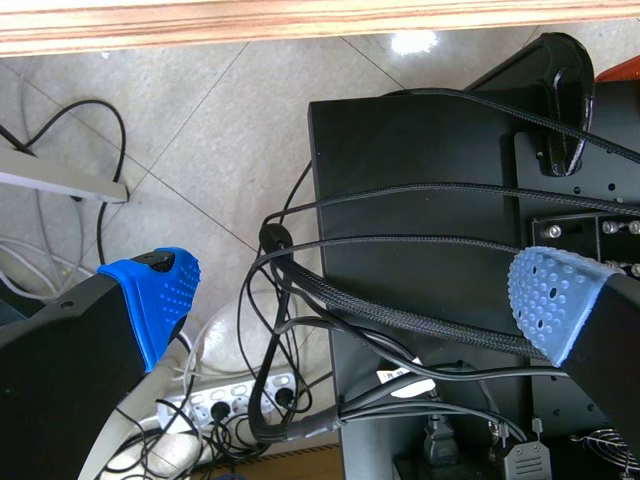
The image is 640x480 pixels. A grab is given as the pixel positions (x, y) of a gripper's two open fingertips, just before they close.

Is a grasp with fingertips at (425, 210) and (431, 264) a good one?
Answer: Yes

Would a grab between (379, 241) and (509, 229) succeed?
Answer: No

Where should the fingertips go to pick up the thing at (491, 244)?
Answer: [[430, 207], [443, 268]]

